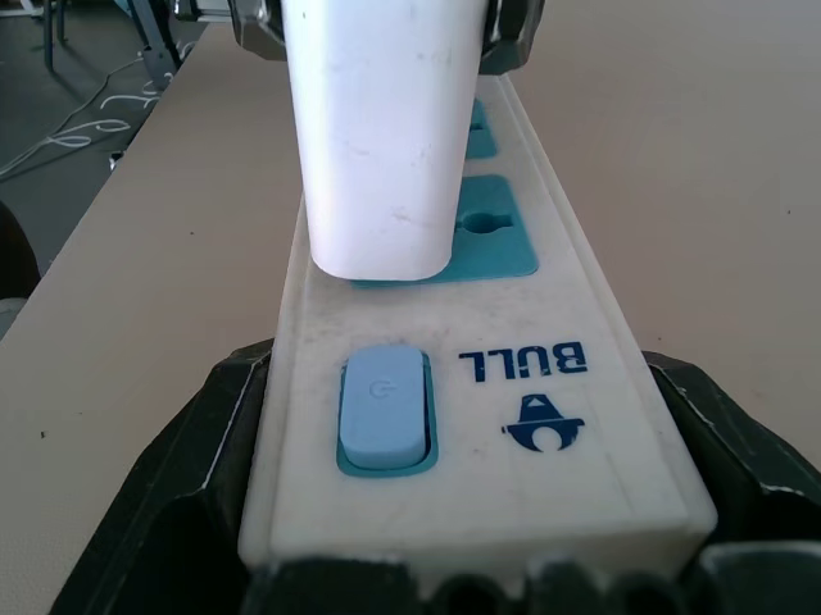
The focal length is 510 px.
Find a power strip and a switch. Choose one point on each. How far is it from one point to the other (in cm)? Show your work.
Power strip: pixel (515, 386), depth ≈ 7.3 cm
Switch: pixel (380, 408), depth ≈ 6.7 cm
Gap in the image plane ≈ 1.9 cm
Depth gap = 7.3 - 6.7 = 0.6 cm
Total distance = √(gap in the image plane² + depth gap²) = √(1.9² + 0.6²) = 2.0 cm
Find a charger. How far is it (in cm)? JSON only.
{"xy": [380, 141], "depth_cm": 6.9}
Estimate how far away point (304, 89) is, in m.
0.066
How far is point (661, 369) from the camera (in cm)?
7.7
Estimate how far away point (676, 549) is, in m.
0.062
